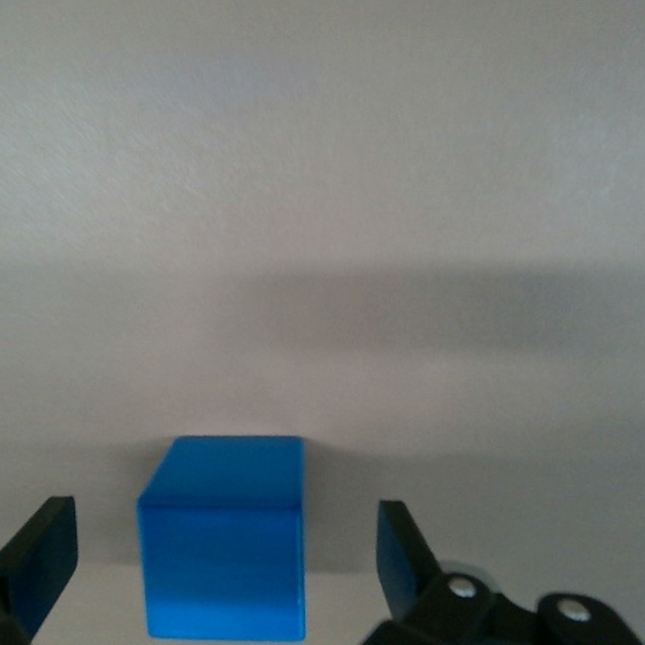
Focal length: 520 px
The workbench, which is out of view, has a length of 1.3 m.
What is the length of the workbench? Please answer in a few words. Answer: 1.3 m
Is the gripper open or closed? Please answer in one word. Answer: Open
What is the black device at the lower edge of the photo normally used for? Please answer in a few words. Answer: Grasping and holding objects
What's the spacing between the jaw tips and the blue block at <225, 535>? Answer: Around 1.8 centimetres
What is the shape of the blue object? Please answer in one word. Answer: Cube
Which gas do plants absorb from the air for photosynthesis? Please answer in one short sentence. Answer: Plants absorb carbon dioxide for photosynthesis.
